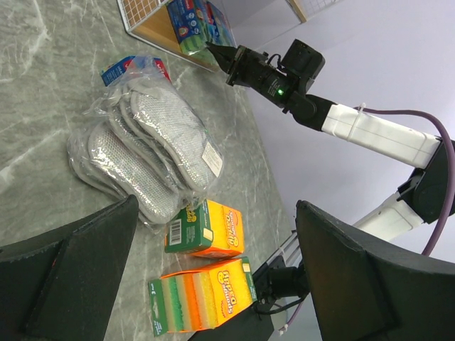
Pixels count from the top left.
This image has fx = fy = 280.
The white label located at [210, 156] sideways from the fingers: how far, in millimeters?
17mm left, approximately.
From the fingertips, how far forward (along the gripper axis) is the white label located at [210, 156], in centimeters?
Approximately 16.4cm.
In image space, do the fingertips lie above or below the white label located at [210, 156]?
In the photo, the fingertips are below the white label located at [210, 156].
